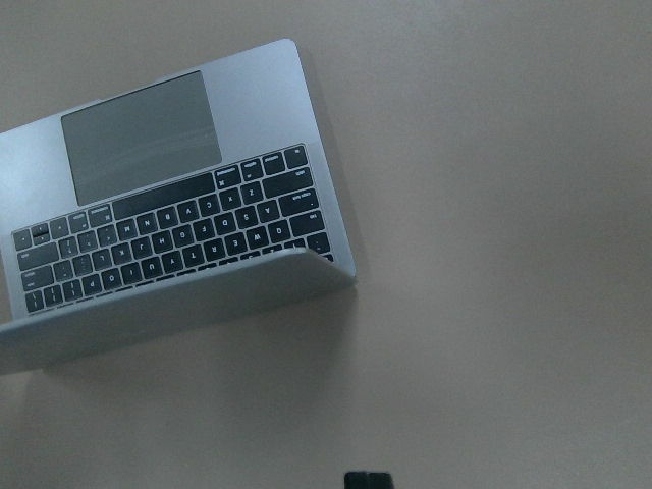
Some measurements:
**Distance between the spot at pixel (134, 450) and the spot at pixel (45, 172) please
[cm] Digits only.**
25.7

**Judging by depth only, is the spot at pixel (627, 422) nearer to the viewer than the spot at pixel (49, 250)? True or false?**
True

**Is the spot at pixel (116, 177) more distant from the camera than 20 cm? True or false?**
True

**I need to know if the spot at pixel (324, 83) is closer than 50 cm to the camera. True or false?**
True

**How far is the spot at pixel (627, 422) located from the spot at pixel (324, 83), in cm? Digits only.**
35.4

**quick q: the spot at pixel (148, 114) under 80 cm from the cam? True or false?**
True

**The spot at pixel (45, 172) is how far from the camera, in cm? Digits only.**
42.1

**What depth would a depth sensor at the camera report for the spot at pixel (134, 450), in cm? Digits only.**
40.1

